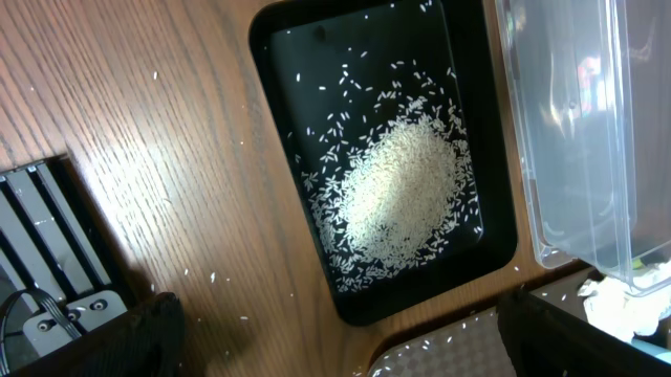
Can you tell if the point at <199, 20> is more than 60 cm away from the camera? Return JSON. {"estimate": false}
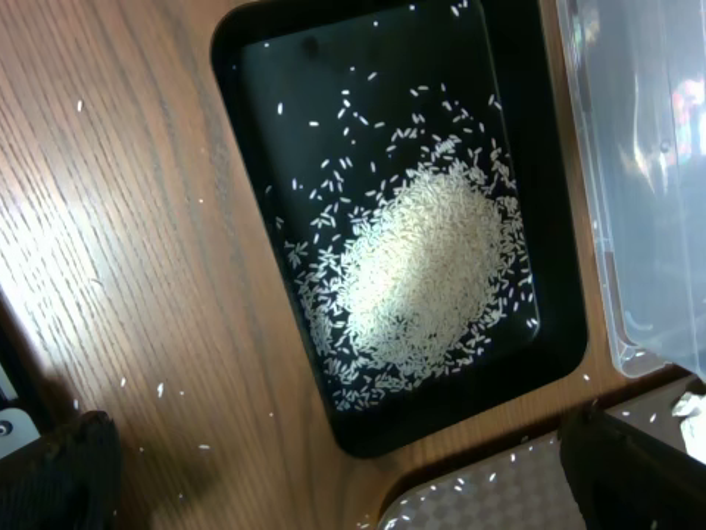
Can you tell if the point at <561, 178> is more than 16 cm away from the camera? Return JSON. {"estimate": true}
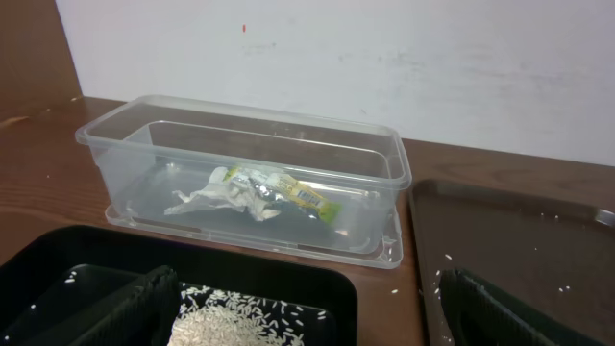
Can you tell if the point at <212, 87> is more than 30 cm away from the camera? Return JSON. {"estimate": true}
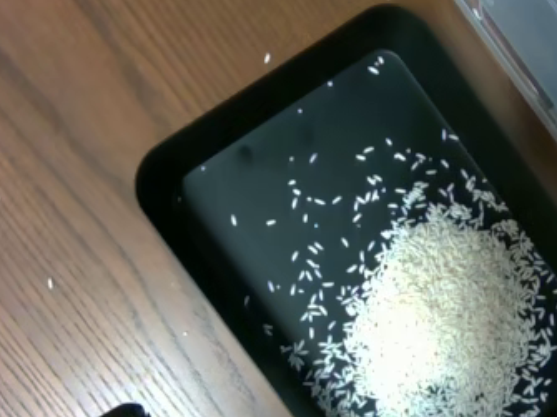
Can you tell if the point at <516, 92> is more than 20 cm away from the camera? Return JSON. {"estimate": true}
